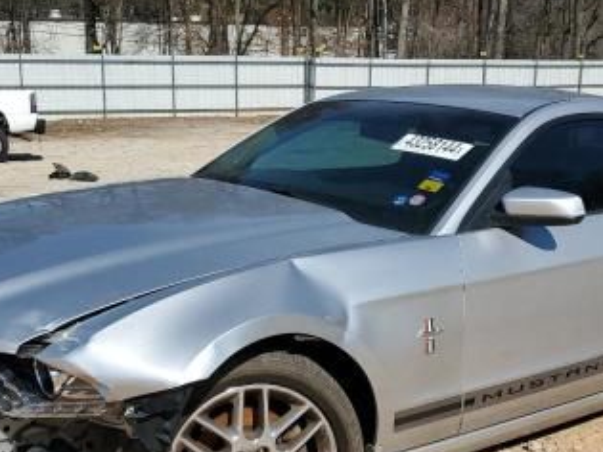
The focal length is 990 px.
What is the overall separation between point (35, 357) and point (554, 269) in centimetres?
202

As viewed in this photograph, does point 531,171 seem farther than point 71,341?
Yes

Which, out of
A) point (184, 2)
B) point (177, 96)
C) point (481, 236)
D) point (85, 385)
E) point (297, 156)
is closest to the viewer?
point (85, 385)

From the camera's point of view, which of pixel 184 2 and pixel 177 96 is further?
pixel 184 2

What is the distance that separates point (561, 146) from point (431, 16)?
47893mm

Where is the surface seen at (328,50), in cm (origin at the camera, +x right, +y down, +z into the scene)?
(131, -835, 4826)

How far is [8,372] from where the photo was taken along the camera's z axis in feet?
9.53

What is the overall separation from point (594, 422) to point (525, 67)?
31658mm

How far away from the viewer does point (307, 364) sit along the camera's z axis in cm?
320

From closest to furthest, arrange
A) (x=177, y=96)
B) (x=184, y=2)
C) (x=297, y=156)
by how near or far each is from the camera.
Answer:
(x=297, y=156) < (x=177, y=96) < (x=184, y=2)

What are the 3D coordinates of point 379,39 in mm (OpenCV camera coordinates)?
(3751, -8809, 47713)

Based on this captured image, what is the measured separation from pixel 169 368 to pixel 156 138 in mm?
20870

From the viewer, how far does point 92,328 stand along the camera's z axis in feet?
9.44

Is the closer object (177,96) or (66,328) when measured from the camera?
(66,328)

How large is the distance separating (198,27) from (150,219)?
44477mm

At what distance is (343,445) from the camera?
329 centimetres

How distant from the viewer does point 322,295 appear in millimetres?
3226

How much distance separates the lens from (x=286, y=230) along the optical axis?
3525 mm

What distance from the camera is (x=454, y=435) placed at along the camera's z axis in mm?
3678

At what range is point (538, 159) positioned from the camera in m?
3.97

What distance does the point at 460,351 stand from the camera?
3.56m

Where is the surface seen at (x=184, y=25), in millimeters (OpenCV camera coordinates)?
(-5140, -8785, 44829)

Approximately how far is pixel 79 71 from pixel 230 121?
443cm
